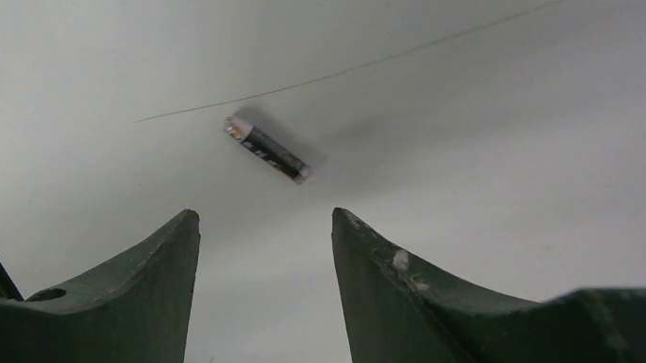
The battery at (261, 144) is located 4cm from the end effector's fingertips.
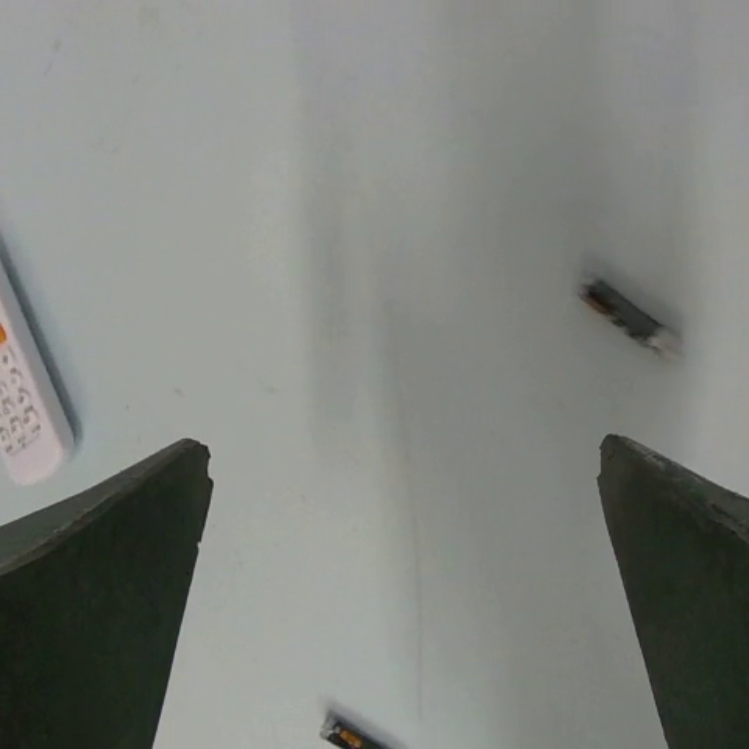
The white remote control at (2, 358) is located 29cm from the end effector's fingertips.
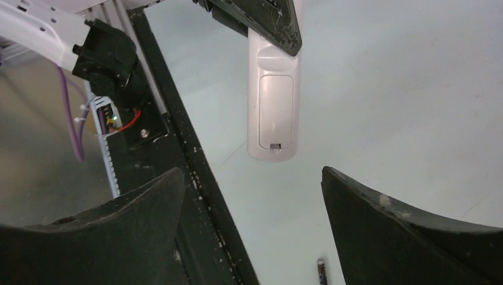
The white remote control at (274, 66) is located 10cm from the end effector's fingertips.
